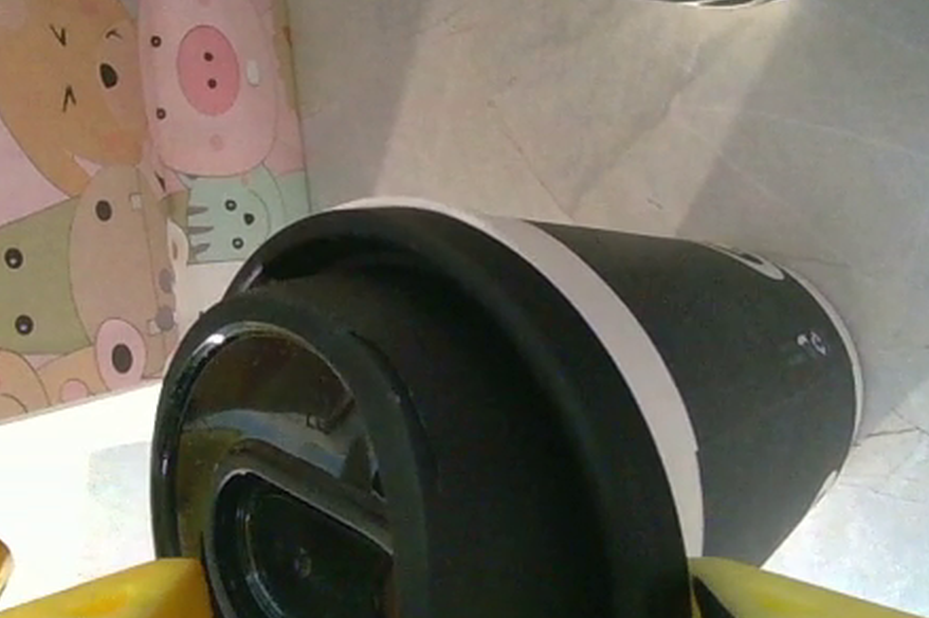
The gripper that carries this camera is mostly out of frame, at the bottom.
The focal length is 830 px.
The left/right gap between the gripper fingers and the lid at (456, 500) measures 0.002 meters to the right.
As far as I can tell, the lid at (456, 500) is 0.085 meters from the camera.
